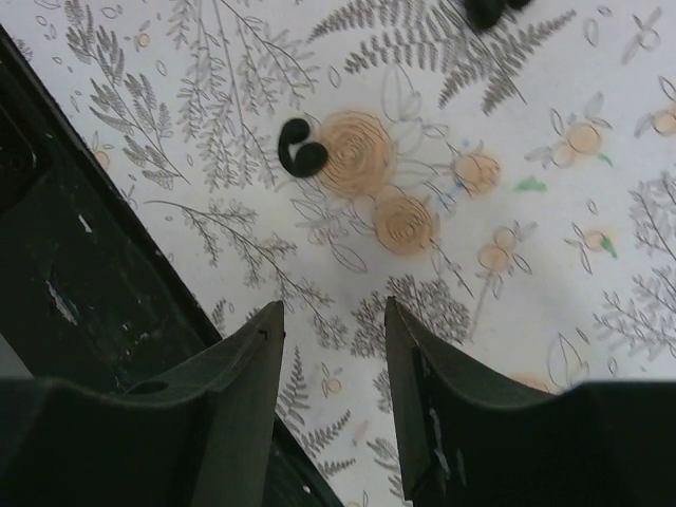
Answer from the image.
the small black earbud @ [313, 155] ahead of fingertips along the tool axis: 7.8 cm
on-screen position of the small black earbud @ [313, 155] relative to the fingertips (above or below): above
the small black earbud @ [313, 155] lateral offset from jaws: 1.1 cm left
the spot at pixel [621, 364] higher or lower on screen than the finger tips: lower
